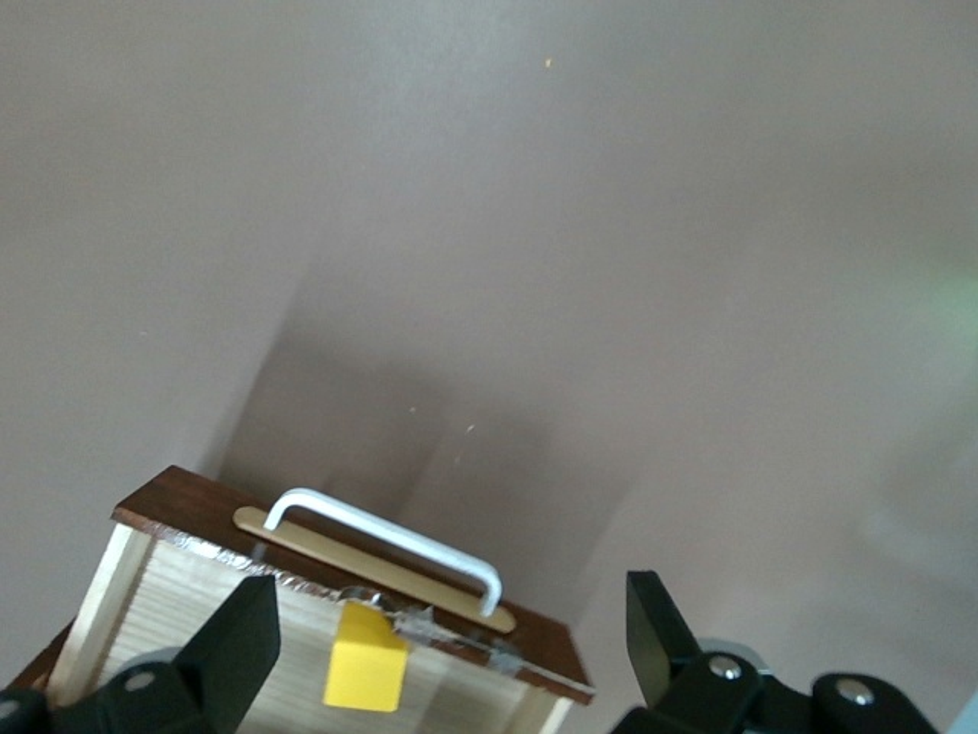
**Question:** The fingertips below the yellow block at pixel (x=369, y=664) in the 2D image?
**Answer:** No.

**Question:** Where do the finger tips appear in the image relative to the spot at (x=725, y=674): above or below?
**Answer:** In the image, the finger tips are above the spot at (x=725, y=674).

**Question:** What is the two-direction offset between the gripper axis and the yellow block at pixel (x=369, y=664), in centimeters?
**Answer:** To center the yellow block at pixel (x=369, y=664) on the tool axis, the gripper moves 6.9 cm left and 16.0 cm down.

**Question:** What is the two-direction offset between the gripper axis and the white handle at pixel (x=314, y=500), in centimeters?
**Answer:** Move the gripper 10.4 cm left and 5.2 cm down.

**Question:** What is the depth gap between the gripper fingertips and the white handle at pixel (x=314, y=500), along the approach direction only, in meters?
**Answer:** Close to 0.219 m.

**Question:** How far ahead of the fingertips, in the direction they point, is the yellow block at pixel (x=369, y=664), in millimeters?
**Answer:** Around 209 mm forward.

